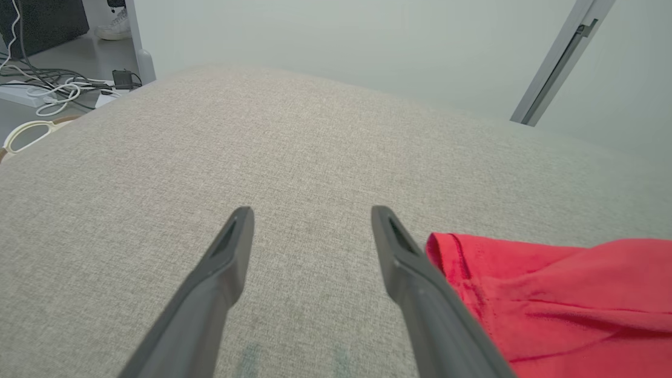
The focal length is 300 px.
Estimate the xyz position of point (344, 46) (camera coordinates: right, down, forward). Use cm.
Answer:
(1.6, -27.6, 56.4)

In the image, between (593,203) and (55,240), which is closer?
(55,240)

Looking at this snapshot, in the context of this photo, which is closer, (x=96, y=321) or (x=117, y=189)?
(x=96, y=321)

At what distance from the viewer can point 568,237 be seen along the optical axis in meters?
0.238

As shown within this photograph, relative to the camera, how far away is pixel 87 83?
3.062 feet

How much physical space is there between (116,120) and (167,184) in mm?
116

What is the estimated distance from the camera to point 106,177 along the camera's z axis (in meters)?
0.213

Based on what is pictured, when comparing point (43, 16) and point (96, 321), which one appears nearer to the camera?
point (96, 321)

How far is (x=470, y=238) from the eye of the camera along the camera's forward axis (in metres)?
0.201

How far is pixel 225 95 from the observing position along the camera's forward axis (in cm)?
32.6

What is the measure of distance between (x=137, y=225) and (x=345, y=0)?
0.505 m

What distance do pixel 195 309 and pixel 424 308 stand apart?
0.053 meters

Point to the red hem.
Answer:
(568, 301)

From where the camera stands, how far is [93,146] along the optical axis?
23.7 cm

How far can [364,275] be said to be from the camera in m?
0.188

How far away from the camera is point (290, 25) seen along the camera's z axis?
55.7 cm

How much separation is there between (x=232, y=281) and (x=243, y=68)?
1.241 feet

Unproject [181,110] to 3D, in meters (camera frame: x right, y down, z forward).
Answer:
(-0.159, -0.081, 0.293)
